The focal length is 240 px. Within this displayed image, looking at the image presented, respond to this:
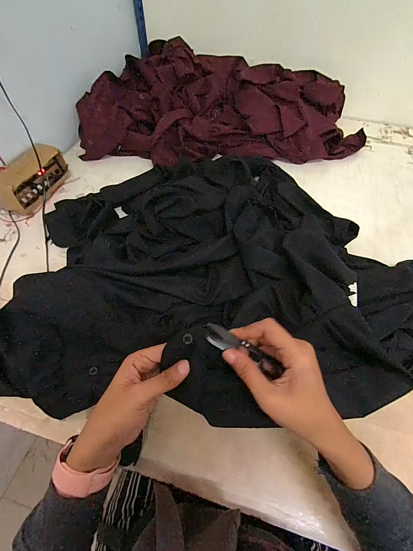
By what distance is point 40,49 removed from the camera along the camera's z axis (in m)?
0.598

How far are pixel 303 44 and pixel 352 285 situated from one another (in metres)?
0.958

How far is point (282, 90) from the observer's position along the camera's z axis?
75.4 cm

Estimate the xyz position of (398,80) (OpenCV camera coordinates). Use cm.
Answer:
(67.3, -68.5, 84.7)

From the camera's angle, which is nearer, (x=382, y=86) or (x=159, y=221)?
(x=159, y=221)

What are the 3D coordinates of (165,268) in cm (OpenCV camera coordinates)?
(-7.6, -1.3, 44.7)

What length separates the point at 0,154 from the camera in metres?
0.560

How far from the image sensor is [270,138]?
28.69 inches

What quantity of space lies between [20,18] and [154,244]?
618mm

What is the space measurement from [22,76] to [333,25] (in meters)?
0.959

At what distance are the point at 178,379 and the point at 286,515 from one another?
0.255 m

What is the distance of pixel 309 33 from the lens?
0.825 m

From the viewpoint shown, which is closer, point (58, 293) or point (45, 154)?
point (58, 293)

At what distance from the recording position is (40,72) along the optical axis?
0.612m

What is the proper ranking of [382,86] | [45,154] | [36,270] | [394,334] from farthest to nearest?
[382,86], [45,154], [36,270], [394,334]

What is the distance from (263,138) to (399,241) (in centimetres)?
47.2

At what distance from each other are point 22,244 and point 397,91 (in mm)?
1288

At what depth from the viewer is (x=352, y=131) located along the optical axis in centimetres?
85.4

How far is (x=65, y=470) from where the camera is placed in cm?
24.0

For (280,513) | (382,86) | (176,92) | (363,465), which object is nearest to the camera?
(363,465)

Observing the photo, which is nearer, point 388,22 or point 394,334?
point 394,334

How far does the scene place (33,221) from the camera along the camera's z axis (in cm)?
57.6

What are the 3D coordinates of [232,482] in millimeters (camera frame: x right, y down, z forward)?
(37, 286, 335)
